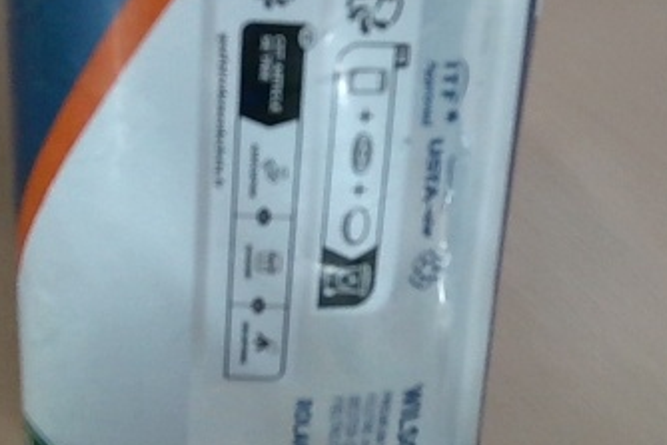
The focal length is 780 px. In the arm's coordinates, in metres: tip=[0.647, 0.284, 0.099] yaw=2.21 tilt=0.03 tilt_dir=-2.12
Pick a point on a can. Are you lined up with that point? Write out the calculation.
Can: pixel (272, 156)
Spot straight below the gripper: (284, 294)
Error right in the picture ~ 0.007 m
Error up in the picture ~ 0.065 m
Picture right, in the arm's axes = (cos(yaw), sin(yaw)) = (cos(2.21), sin(2.21)) = (-0.597, 0.803)
Picture up, in the arm's axes = (-sin(yaw), cos(yaw)) = (-0.803, -0.597)
Move = error right * picture right + error up * picture up = 0.007 * (-0.597, 0.803) + 0.065 * (-0.803, -0.597) = (-0.056, -0.033) m
New position = tip + move = (0.647, 0.284) + (-0.056, -0.033) = (0.591, 0.251) m
Distance to move = sqrt((-0.056)**2 + (-0.033)**2) = 0.065 m
Lined up (within 0.02 m)? 0.065 >= 0.02, so no
